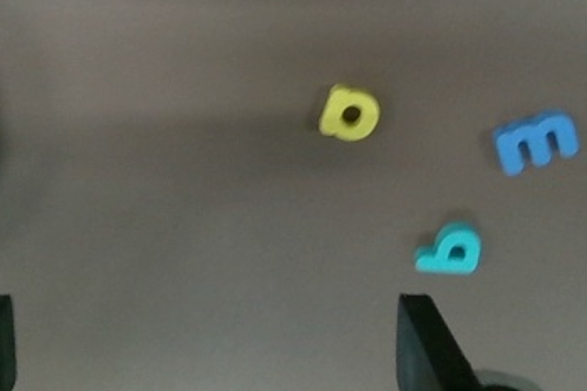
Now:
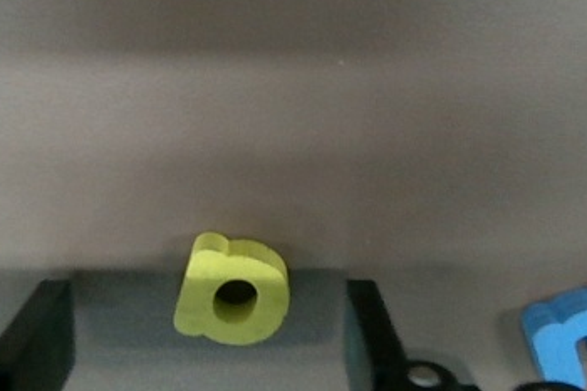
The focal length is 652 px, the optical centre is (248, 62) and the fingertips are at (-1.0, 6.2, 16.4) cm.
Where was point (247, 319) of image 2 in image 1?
[356, 126]
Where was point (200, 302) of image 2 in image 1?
[334, 117]
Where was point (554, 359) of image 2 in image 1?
[506, 153]
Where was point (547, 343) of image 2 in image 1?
[503, 144]
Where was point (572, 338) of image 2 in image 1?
[516, 141]
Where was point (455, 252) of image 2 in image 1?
[456, 95]
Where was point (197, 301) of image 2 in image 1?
[332, 117]
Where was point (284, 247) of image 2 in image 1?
[373, 90]
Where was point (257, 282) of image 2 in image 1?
[361, 107]
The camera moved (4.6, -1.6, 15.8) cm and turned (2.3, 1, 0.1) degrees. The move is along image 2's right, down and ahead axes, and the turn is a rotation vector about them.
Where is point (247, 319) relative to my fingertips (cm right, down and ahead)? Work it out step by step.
Same point in image 1: (356, 126)
Lens distortion: small
With the camera's turn undone = (356, 126) rotated by (-2.3, -1, -0.1) degrees = (345, 152)
Disparity in y = 152 - 319 = -167 px
Pixels from centre = 152 - 62 = 90 px
Depth = (focal length * move down - pixels from centre * move ahead) / disparity = (652 * (-1.6) - 90 * 15.8) / (-167) = (-1043.2 - 1422) / (-167) = -2465.2 / (-167) = 14.8 cm
Right of the camera = (x - centre x) * depth / focal length = (247 - 248) * 14.8 / 652 = 0.0 cm
Down from the camera = (y - centre y) * depth / focal length = (319 - 62) * 14.8 / 652 = 5.8 cm
From the fingertips = (right, down, depth) - fingertips = (0.0, 5.8, 14.8) - (-1.0, 6.2, 16.4) = (1.0, -0.4, -1.6) cm
Between the fingers? yes
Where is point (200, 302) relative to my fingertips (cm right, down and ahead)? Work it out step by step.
Same point in image 1: (334, 117)
Lens distortion: small
With the camera's turn undone = (334, 117) rotated by (-2.3, -1, -0.1) degrees = (323, 143)
Disparity in y = 143 - 302 = -159 px
Pixels from centre = 143 - 62 = 81 px
Depth = (focal length * move down - pixels from centre * move ahead) / disparity = (652 * (-1.6) - 81 * 15.8) / (-159) = (-1043.2 - 1279.8) / (-159) = -2323 / (-159) = 14.6 cm
Right of the camera = (x - centre x) * depth / focal length = (200 - 248) * 14.6 / 652 = -1.1 cm
Down from the camera = (y - centre y) * depth / focal length = (302 - 62) * 14.6 / 652 = 5.4 cm
From the fingertips = (right, down, depth) - fingertips = (-1.1, 5.4, 14.6) - (-1.0, 6.2, 16.4) = (-0.1, -0.8, -1.8) cm
Between the fingers? yes
